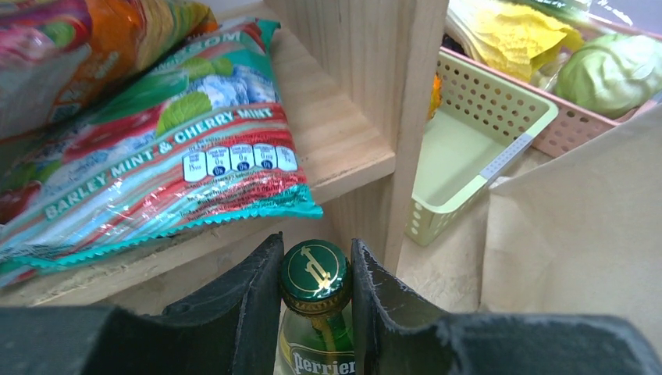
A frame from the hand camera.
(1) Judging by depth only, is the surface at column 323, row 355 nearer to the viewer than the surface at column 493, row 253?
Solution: Yes.
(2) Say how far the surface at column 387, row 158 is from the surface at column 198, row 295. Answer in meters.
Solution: 0.11 metres.
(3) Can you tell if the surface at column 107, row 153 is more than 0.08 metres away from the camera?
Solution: Yes.
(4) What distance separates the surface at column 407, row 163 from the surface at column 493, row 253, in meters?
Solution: 0.22 metres.
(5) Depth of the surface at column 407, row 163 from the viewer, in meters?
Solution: 0.17 metres.
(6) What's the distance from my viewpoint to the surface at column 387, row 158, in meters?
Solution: 0.16 metres.
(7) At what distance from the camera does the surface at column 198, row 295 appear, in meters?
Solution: 0.08 metres.
